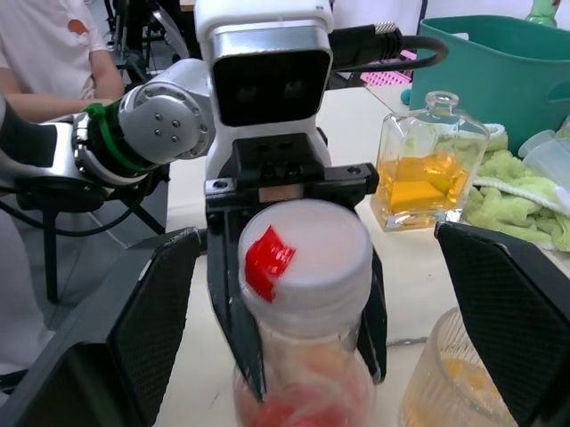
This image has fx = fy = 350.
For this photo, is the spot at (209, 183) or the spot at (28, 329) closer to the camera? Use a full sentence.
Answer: The nearer to the camera, of the spot at (209, 183) and the spot at (28, 329), is the spot at (209, 183).
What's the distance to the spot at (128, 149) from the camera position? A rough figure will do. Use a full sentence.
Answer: Measured from the camera, the spot at (128, 149) is 10 inches away.
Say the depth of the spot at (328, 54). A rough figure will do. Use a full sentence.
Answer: In camera coordinates, the spot at (328, 54) has a depth of 4 inches.
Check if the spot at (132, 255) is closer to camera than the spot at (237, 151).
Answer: Yes
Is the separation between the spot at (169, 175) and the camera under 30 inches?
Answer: Yes
